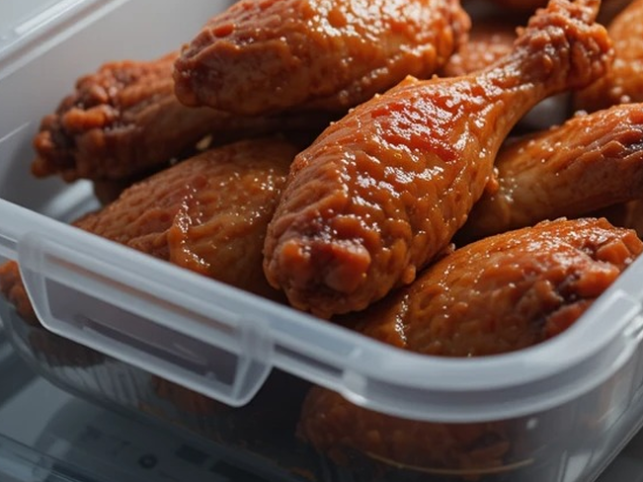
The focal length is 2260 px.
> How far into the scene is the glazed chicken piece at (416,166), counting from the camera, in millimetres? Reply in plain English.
Measured from the camera, the glazed chicken piece at (416,166) is 513 mm away.
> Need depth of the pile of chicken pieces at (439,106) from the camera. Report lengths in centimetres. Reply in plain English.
The estimated depth of the pile of chicken pieces at (439,106) from the camera is 53.2 cm.
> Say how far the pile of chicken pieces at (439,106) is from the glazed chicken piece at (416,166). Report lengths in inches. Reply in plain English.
distance from the pile of chicken pieces at (439,106) to the glazed chicken piece at (416,166) is roughly 0.9 in
